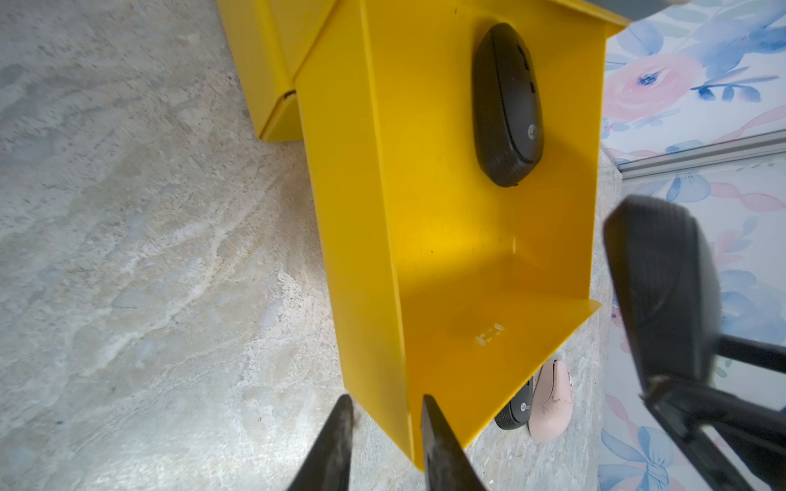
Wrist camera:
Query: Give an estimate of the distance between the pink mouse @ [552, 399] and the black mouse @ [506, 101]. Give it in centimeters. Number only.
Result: 38.3
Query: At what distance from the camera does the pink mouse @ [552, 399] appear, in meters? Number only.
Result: 0.380
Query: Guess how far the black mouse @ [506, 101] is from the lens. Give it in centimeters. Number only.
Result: 17.3
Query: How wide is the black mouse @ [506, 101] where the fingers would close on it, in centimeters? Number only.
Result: 4.5
